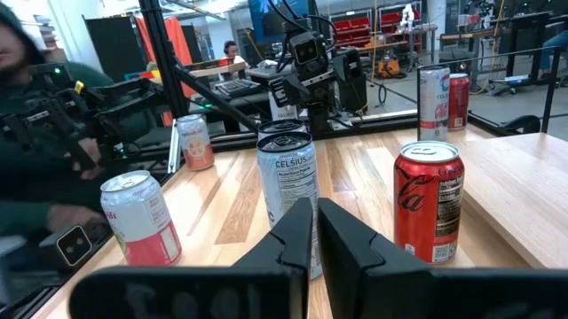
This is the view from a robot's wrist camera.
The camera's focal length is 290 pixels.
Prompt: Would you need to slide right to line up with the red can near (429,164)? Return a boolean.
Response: True

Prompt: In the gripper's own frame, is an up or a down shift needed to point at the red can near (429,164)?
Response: Down.

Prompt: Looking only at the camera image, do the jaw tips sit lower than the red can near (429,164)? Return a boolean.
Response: True.

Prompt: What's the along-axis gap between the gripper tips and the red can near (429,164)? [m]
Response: 0.155m.

